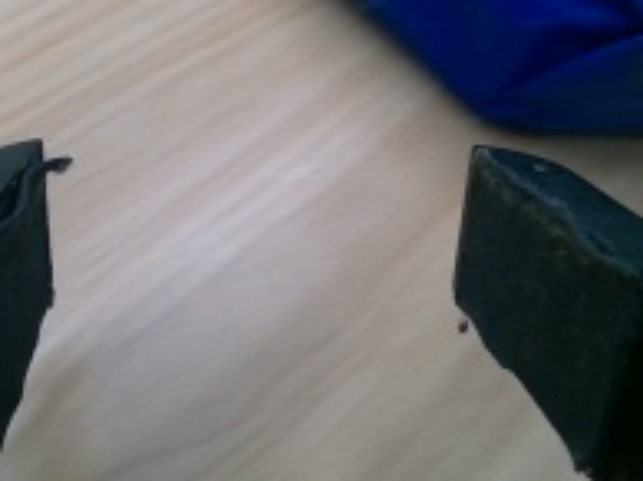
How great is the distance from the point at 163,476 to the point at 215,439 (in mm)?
10

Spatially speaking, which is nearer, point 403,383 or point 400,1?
point 403,383

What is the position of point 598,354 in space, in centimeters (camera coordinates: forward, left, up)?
(7.9, -2.7, -1.1)

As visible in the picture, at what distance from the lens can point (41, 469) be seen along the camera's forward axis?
4.26 inches

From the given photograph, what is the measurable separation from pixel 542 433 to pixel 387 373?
27 mm

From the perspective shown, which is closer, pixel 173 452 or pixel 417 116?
pixel 173 452

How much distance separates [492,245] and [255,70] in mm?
81

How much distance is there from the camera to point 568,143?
0.169 meters

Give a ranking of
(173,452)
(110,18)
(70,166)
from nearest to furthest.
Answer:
(173,452)
(70,166)
(110,18)

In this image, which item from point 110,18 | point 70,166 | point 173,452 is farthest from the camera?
point 110,18

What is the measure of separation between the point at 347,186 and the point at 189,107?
0.122 feet

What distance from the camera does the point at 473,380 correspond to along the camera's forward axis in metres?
0.134

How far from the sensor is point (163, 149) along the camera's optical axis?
143 mm

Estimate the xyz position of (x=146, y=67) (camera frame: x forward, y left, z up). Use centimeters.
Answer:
(15.2, 3.8, 3.8)

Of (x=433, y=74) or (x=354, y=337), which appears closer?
(x=354, y=337)

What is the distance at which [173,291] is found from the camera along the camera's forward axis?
128 millimetres

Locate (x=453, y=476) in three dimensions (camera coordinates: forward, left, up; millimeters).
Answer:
(125, -20, -38)

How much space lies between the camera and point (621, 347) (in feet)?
0.249

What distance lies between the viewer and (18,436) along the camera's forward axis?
11.0cm

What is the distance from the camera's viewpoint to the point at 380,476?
0.400ft

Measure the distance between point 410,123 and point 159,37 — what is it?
0.194 ft

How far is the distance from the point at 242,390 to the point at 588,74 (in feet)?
0.300

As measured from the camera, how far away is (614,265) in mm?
76
